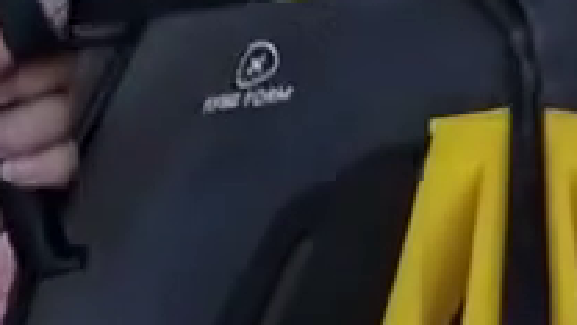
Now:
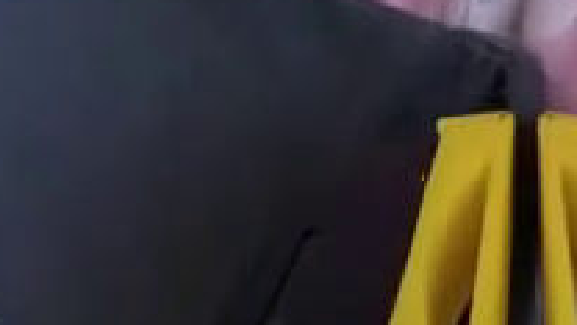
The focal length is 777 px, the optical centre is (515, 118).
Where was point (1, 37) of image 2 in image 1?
out of view
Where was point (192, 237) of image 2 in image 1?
out of view
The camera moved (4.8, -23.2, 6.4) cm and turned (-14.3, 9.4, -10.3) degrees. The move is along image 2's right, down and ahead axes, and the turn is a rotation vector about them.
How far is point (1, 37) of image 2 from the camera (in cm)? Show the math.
Same point in image 1: out of view, so can't triangulate
Depth: about 27.6 cm
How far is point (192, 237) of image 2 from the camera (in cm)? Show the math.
Same point in image 1: out of view, so can't triangulate
Depth: about 21.8 cm
